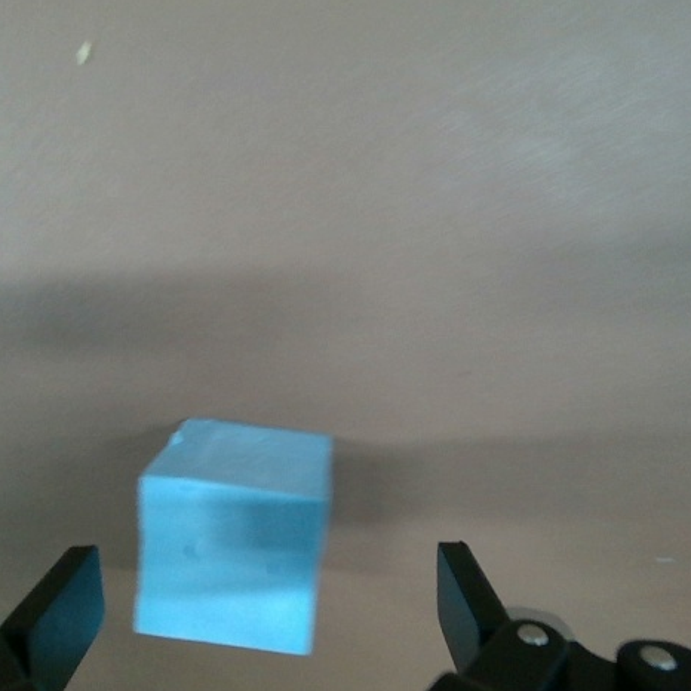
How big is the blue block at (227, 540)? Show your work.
Physical size ≈ 7.9 cm
Edge pixels: (214, 643), (244, 424)
Apparent size = sqrt((244 - 214)^2 + (643 - 424)^2) = 221 px
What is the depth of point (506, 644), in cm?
10.5
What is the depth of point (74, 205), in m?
0.22
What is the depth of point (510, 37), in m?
0.20
